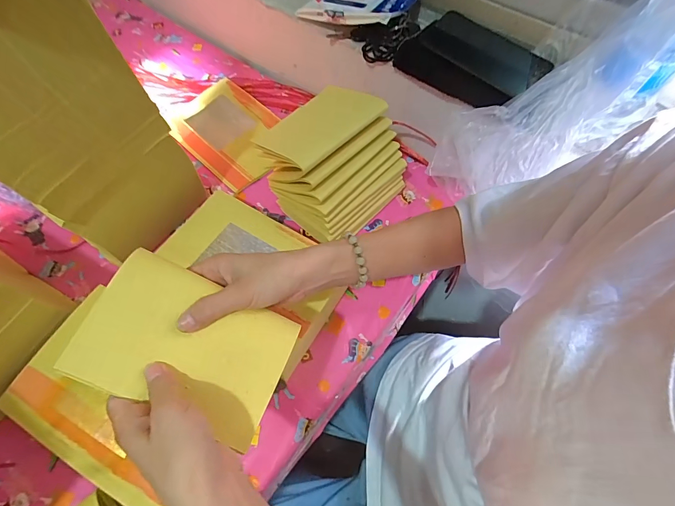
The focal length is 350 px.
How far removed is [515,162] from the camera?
466 millimetres

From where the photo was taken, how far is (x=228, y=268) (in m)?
0.312

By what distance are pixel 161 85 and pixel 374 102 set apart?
1.542 feet

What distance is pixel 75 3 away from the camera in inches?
11.41

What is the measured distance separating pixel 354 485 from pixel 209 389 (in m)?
0.413

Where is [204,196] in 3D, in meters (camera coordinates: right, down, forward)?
(-0.210, -0.089, 0.541)

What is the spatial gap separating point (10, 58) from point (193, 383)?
301mm

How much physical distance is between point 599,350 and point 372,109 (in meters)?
0.361

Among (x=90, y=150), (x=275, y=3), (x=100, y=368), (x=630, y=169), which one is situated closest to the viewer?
(x=630, y=169)

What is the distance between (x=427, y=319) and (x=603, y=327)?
2.610ft

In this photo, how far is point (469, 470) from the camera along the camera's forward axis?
1.330ft

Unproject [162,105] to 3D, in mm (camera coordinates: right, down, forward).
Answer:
(-333, -281, 647)

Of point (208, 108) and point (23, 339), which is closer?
point (23, 339)

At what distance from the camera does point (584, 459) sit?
0.207m

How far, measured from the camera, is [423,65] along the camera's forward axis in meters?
0.490

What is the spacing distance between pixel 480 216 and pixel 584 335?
0.564 ft

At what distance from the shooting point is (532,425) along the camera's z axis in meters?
0.250

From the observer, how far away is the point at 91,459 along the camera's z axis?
0.350m

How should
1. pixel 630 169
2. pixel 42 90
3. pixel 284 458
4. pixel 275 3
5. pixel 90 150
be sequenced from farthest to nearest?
pixel 275 3 → pixel 284 458 → pixel 90 150 → pixel 42 90 → pixel 630 169

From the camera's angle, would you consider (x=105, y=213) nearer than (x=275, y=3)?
Yes

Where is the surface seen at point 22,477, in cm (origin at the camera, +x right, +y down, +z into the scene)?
(-34.4, 24.4, 37.4)

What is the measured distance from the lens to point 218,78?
68.7 centimetres

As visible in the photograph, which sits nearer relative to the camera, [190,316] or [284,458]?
[190,316]
